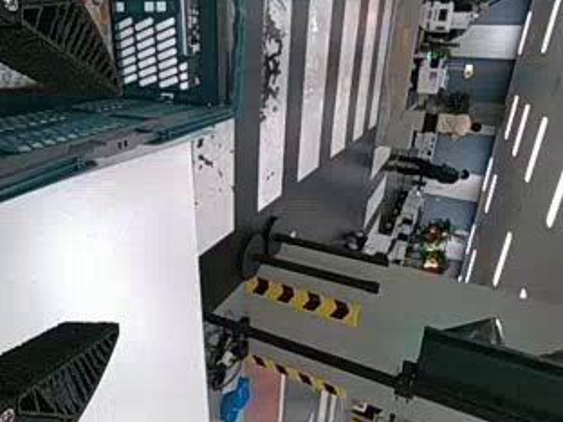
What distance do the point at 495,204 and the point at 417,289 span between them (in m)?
8.830

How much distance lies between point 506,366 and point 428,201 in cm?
1419.6

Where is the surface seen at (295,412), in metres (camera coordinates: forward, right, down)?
(4.974, 0.167, 2.563)

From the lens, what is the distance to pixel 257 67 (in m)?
2.280

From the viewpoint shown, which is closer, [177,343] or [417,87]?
[177,343]

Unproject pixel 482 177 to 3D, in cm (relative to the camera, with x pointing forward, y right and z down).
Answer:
(1390.8, 703.2, -117.3)

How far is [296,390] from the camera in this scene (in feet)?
15.762

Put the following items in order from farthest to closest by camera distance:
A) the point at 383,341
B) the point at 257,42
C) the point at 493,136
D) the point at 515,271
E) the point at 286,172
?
the point at 493,136, the point at 515,271, the point at 286,172, the point at 383,341, the point at 257,42

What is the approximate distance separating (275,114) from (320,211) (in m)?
1.781

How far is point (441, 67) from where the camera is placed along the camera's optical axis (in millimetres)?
8300

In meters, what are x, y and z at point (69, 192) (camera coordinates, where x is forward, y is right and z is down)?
(0.407, -0.226, -0.020)

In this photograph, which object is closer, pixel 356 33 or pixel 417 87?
pixel 356 33

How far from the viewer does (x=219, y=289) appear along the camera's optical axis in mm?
2425

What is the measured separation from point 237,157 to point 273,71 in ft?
2.102

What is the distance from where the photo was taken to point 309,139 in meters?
3.376

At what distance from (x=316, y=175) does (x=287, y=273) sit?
1284 millimetres

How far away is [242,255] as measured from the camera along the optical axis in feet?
8.537

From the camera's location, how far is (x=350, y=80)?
4232mm

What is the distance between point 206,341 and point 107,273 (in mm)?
2037

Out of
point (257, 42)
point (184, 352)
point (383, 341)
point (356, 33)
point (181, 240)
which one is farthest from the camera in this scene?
point (356, 33)

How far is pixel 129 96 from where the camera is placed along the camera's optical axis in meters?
0.427

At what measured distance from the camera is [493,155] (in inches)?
515.44
